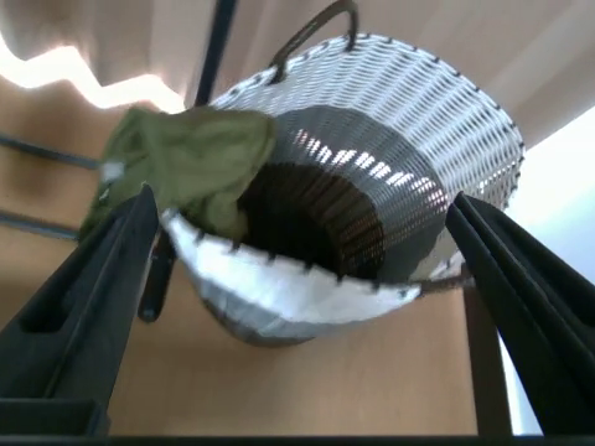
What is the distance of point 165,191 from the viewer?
1.098 ft

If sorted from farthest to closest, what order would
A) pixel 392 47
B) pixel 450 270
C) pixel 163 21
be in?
pixel 163 21
pixel 392 47
pixel 450 270

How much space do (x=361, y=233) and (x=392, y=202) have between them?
9.4cm

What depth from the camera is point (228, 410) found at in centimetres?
70.6

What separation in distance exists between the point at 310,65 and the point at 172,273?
0.462 metres

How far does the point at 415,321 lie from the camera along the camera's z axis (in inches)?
36.34

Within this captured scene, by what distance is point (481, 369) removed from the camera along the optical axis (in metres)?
0.930

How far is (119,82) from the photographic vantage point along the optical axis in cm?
85.5

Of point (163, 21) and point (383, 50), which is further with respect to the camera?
point (163, 21)

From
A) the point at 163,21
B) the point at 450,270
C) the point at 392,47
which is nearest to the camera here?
the point at 450,270

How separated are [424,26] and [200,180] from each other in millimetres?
551

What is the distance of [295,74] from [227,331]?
0.475 meters

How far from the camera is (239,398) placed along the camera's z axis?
28.37 inches

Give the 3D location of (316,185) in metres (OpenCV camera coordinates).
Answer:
(0.037, -0.076, 0.823)

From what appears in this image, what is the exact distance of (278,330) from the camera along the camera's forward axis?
56.0cm

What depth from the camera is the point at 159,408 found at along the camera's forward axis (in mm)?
665

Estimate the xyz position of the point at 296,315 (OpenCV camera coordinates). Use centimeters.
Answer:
(-0.1, 10.5, 46.2)

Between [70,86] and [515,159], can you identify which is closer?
[515,159]

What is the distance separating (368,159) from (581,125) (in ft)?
1.435

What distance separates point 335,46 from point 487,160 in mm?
296

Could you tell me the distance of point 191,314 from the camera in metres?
0.738

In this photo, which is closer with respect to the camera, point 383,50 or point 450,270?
point 450,270

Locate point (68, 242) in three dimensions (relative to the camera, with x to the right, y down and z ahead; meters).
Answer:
(-0.408, 0.034, 0.696)
